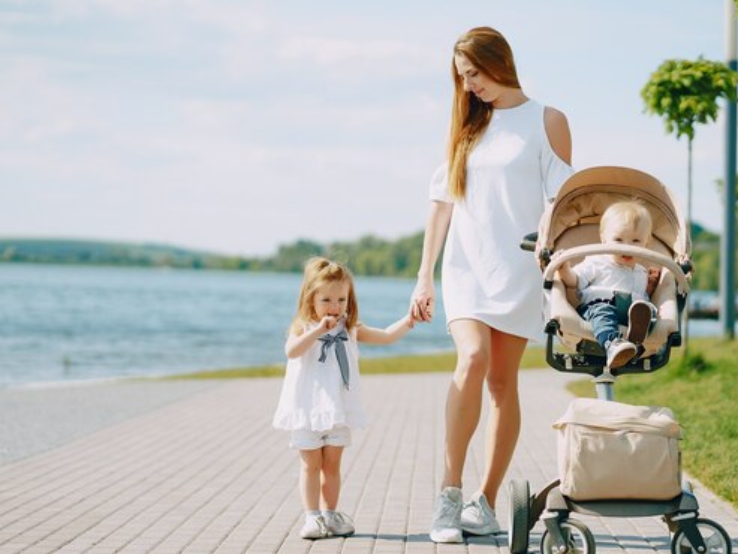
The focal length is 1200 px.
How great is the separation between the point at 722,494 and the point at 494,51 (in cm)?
326

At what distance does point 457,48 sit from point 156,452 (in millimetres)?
5058

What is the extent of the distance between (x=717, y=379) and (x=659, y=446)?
852 cm

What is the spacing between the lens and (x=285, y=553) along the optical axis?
5.68 metres

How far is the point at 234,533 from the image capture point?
245 inches

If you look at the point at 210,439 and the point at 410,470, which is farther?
the point at 210,439

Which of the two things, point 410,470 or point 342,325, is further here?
point 410,470

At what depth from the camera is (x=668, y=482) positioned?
4.99 meters

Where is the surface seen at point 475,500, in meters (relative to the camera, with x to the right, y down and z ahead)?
(0.54, 1.13, 6.06)

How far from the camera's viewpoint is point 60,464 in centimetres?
901

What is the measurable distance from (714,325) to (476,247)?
5885cm

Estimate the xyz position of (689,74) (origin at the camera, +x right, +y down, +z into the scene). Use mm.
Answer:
(4171, -2640, 15650)

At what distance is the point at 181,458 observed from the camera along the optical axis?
9.36 m

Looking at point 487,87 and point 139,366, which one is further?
point 139,366

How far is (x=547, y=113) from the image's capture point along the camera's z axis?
602 cm

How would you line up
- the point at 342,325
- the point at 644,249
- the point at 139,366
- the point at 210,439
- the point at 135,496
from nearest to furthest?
the point at 644,249 → the point at 342,325 → the point at 135,496 → the point at 210,439 → the point at 139,366

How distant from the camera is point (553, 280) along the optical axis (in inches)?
207

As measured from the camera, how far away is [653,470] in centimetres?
496

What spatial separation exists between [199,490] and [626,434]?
3602mm

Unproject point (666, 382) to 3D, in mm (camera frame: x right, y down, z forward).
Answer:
(3448, 1222, 13886)

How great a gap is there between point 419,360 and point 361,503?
56.4 ft

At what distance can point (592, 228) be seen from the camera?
5800mm

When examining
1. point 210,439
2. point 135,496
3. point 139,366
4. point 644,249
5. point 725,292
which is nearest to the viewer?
point 644,249
